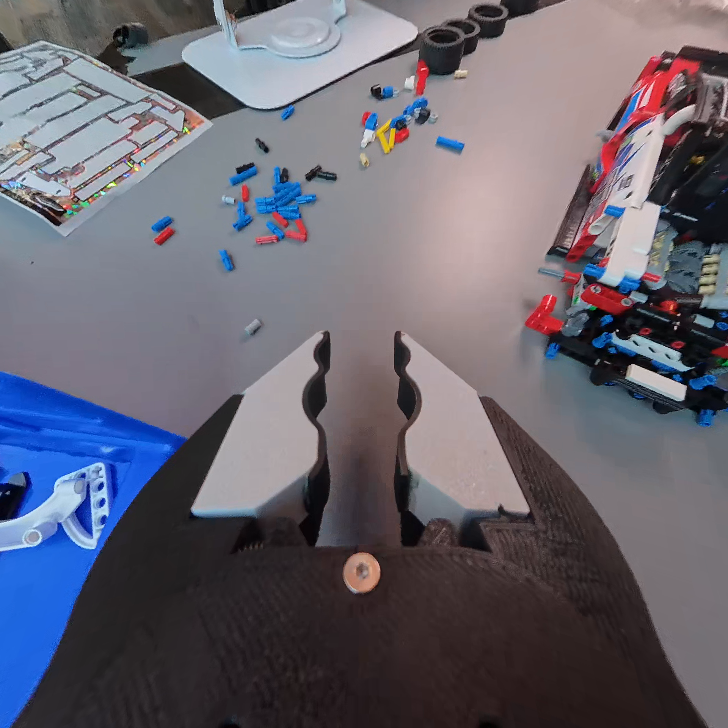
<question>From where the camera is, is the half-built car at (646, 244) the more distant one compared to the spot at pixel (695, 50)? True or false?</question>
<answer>False</answer>
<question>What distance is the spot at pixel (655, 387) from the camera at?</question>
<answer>Approx. 14.5 centimeters</answer>
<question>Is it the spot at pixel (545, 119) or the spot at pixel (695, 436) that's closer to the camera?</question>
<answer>The spot at pixel (695, 436)</answer>
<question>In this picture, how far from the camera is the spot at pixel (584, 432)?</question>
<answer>Approx. 16.4 centimeters</answer>
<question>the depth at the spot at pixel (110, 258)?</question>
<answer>Approx. 21.9 centimeters</answer>
